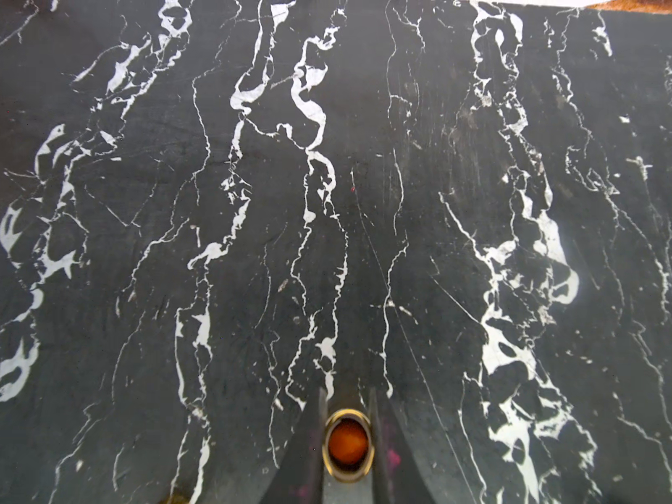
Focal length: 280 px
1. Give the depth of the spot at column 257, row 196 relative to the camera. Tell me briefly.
The spot at column 257, row 196 lies at roughly 16.8 centimetres from the camera.
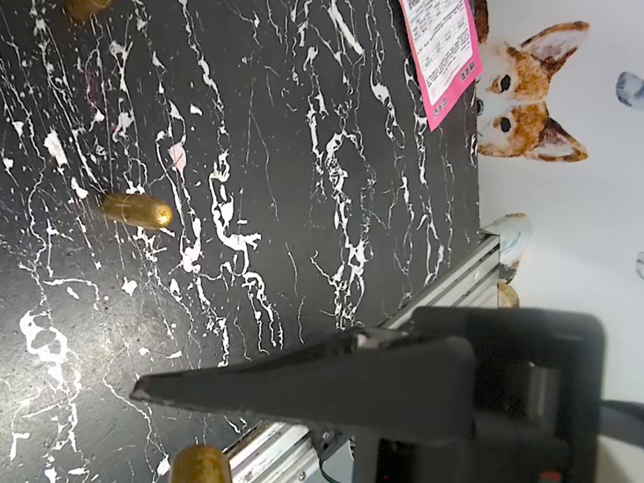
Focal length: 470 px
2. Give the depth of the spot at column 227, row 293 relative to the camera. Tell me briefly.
The spot at column 227, row 293 lies at roughly 39.4 centimetres from the camera.
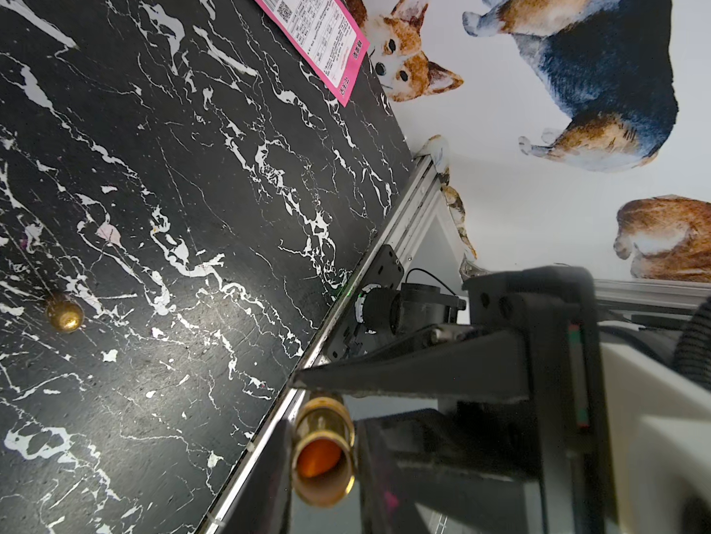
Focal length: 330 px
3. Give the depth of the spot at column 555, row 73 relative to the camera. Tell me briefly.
The spot at column 555, row 73 lies at roughly 44.2 centimetres from the camera.
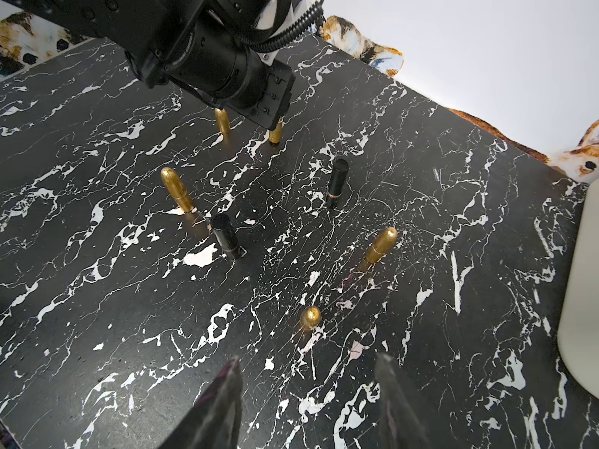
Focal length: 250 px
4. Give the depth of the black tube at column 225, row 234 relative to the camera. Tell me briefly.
The black tube at column 225, row 234 lies at roughly 27.1 centimetres from the camera.
